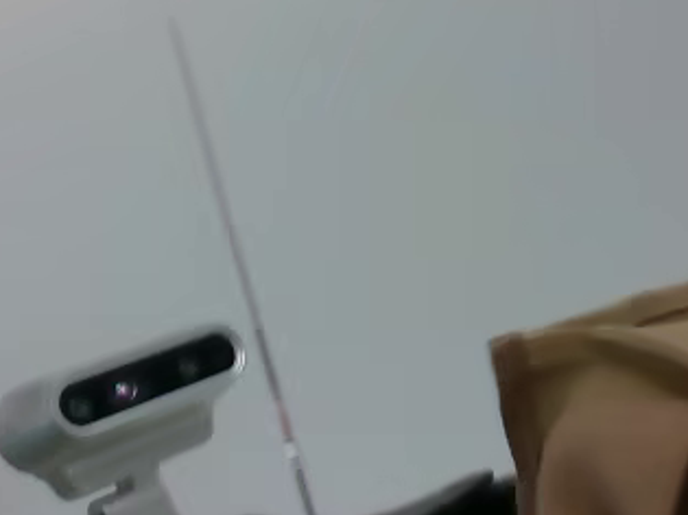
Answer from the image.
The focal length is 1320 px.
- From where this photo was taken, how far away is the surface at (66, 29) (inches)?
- Approximately 33.8 inches.
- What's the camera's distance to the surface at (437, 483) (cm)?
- I'd say 90.2 centimetres.
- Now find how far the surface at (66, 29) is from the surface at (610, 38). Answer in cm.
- I'd say 37.2 centimetres.
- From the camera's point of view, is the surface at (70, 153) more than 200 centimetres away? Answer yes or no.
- no
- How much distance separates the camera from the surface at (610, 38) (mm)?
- Maybe 923 millimetres.
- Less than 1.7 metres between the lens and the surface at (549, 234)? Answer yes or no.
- yes
